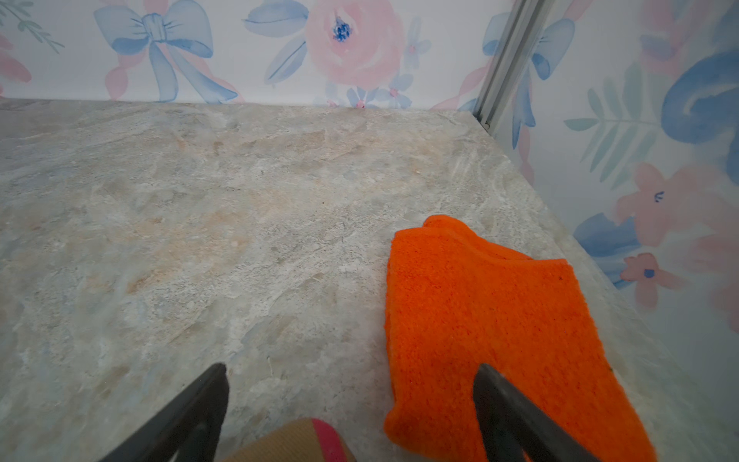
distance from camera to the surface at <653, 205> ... 248 millimetres
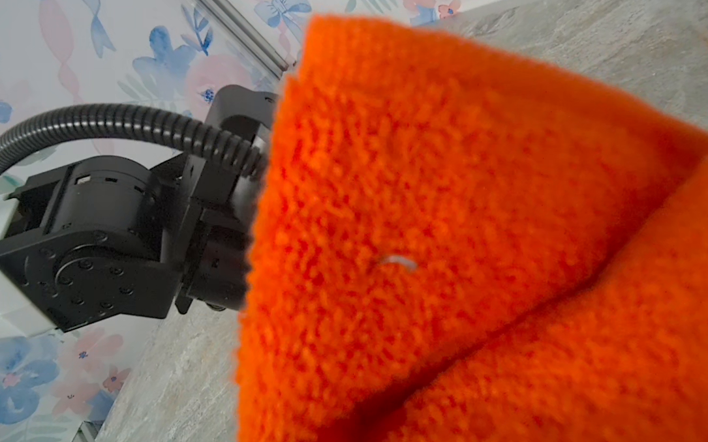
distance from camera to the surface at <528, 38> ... 505 millimetres
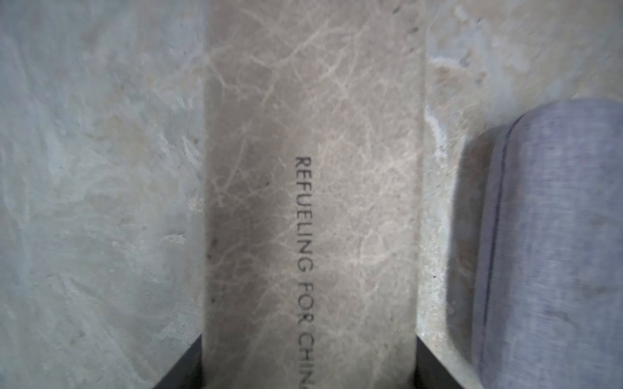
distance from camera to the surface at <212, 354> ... 75 millimetres
